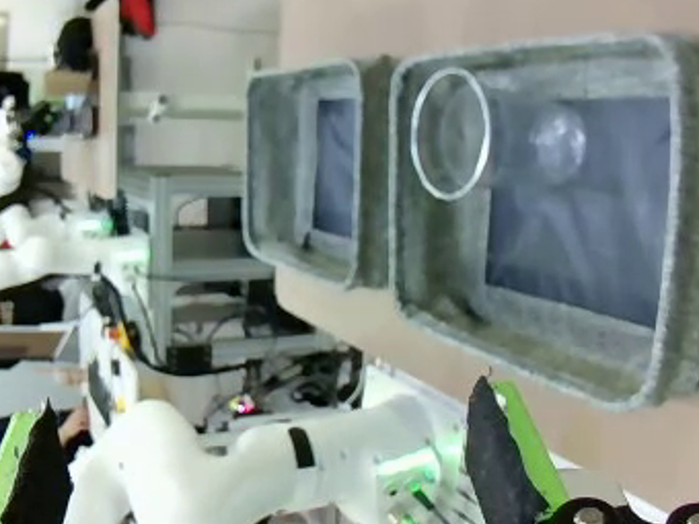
camera to the spot at (x=432, y=222) longer than camera to the spot at (x=165, y=481)?

no

Judging from the image, how far is the spot at (x=165, y=481) from the spot at (x=290, y=173)?

The straight-line distance between the spot at (x=165, y=481) and the spot at (x=290, y=173) is 40.6 centimeters.

Is the spot at (x=549, y=492) less than 18 centimeters away from where the picture was taken?

yes

From this vantage point, how far off is the spot at (x=619, y=75)?

Relative to the camera, the spot at (x=619, y=75) sits at a depth of 49.4 centimeters.

What's the camera's distance to the spot at (x=525, y=296)?

The estimated depth of the spot at (x=525, y=296) from the camera is 60.5 centimeters.

Of the spot at (x=188, y=192) and the spot at (x=290, y=173), which sits deeper in the scene?

Measured from the camera, the farther of the spot at (x=188, y=192) and the spot at (x=290, y=173) is the spot at (x=188, y=192).

